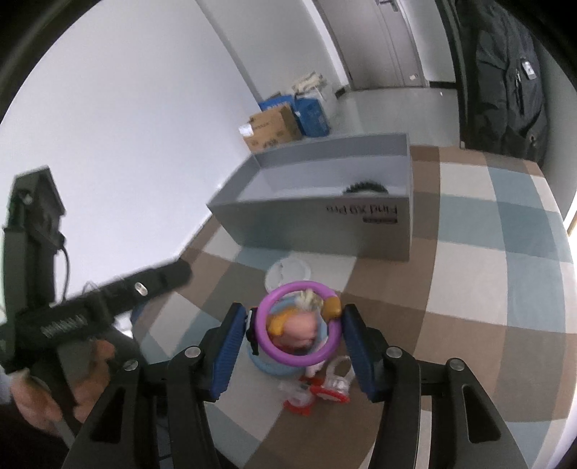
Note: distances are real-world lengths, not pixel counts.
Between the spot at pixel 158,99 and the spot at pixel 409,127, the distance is 137.9 cm.
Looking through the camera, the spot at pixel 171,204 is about 91.6 cm away.
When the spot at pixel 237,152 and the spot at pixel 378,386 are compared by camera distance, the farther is the spot at pixel 237,152.
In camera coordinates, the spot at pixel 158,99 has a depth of 69.8 cm.
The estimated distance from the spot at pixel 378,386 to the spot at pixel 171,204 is 108.0 cm.
